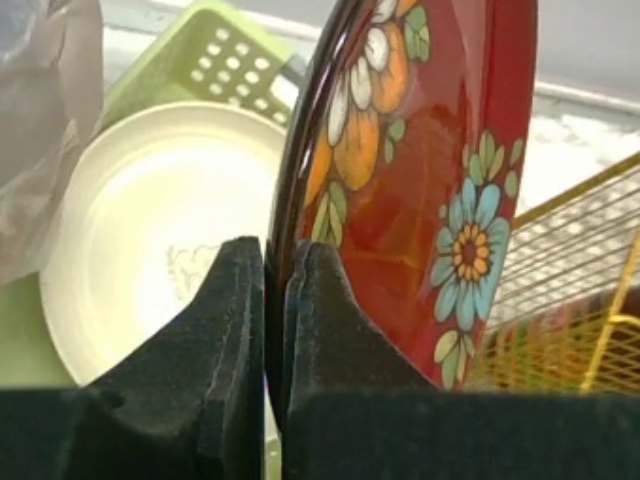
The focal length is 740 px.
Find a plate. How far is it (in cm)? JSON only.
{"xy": [176, 180], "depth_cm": 45.9}
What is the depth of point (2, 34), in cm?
16.3
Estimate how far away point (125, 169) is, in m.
0.442
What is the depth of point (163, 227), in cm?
45.2
